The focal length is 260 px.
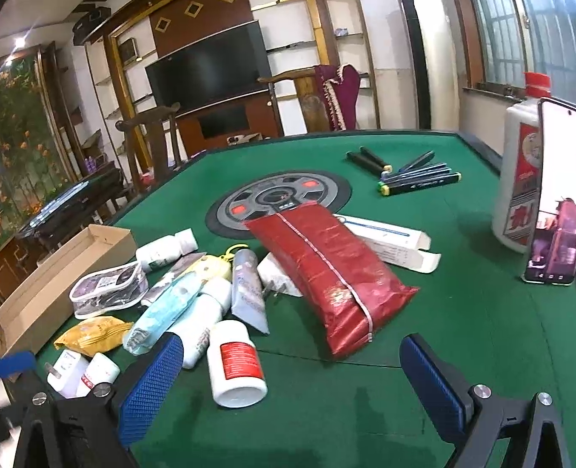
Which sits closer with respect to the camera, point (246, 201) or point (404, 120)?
point (246, 201)

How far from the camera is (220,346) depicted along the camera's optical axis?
152mm

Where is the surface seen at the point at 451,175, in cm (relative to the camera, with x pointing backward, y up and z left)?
(-35.1, 10.0, -25.9)

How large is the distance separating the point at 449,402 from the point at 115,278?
30.4 centimetres

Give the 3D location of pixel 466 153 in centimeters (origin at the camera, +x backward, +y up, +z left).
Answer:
(-45.7, 18.6, -38.7)

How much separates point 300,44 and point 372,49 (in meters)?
0.604

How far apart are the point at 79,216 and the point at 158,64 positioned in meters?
1.708

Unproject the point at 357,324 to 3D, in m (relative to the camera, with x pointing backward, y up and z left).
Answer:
(-0.159, -0.059, -0.046)

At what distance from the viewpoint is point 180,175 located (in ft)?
2.335

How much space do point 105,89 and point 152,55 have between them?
79.6 centimetres

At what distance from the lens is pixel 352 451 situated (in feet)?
0.350

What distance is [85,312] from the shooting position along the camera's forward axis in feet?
0.700

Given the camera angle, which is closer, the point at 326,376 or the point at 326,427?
the point at 326,427

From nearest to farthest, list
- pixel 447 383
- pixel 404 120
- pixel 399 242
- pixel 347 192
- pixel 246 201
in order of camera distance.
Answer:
pixel 447 383 < pixel 399 242 < pixel 347 192 < pixel 246 201 < pixel 404 120

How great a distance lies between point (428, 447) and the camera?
0.095m

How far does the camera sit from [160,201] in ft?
1.805

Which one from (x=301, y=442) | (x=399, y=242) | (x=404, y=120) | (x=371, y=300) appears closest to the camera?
(x=301, y=442)

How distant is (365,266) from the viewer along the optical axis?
189mm

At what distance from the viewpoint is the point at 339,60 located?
1.804 meters

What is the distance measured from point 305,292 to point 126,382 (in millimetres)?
140

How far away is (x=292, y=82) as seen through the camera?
207.4 cm

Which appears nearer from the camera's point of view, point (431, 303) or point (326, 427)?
point (326, 427)

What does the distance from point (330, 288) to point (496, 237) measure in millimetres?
213
